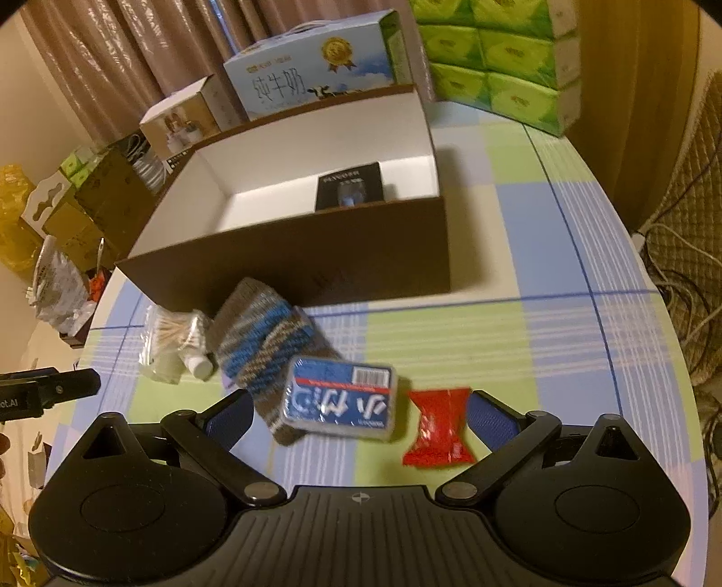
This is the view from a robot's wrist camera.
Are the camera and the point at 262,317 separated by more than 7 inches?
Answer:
Yes
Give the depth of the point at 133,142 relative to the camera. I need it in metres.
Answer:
1.130 metres, roughly.
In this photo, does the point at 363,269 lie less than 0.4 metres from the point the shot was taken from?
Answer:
Yes
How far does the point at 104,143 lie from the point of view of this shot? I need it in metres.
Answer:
Close to 1.305 metres.
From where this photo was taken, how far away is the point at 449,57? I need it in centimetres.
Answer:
Approximately 43.7 centimetres.
